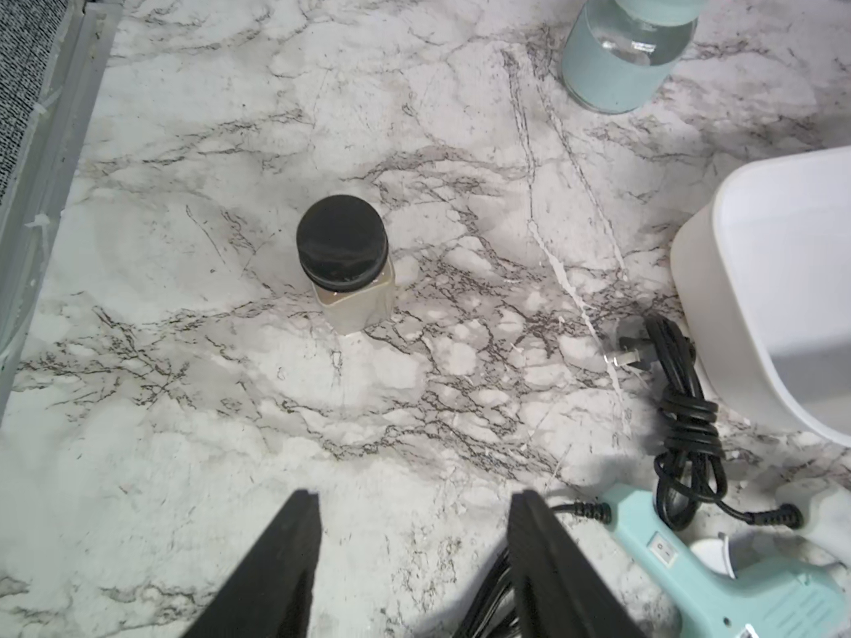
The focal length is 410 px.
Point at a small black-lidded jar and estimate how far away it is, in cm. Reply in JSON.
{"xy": [342, 246], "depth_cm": 19.0}
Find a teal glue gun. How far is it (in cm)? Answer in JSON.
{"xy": [782, 598], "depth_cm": 23.5}
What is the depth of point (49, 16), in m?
0.378
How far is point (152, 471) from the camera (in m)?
0.255
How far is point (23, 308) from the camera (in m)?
0.285
